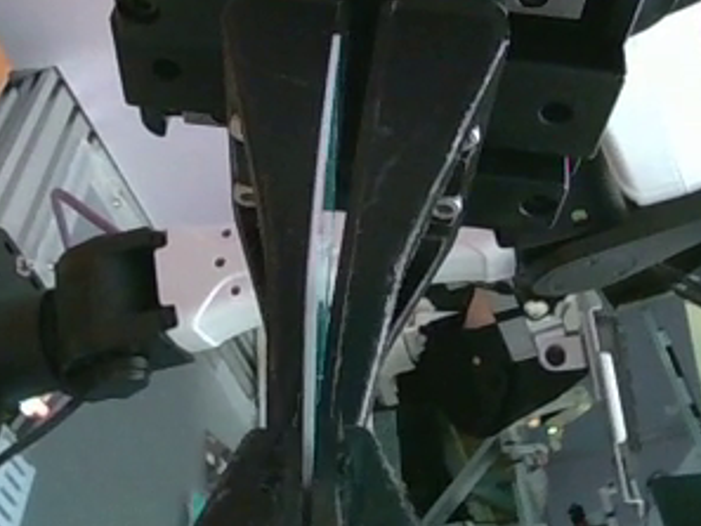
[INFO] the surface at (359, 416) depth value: 5.5 inches
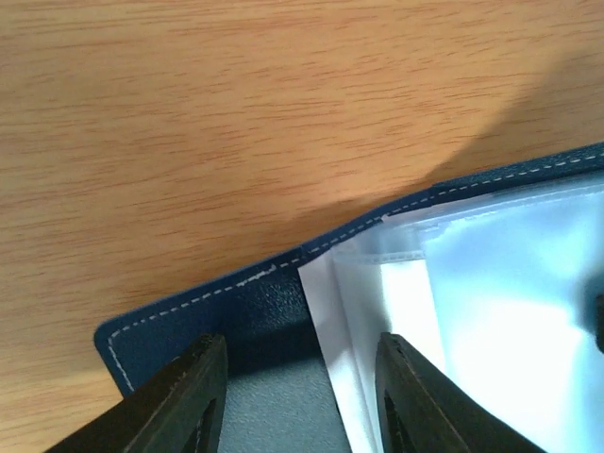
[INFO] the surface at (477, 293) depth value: 4.2 inches
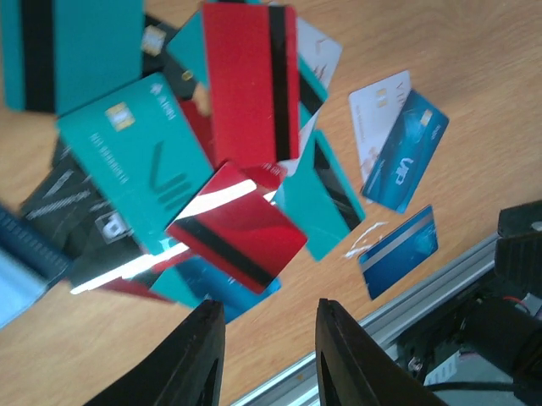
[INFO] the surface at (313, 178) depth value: 8.8 inches
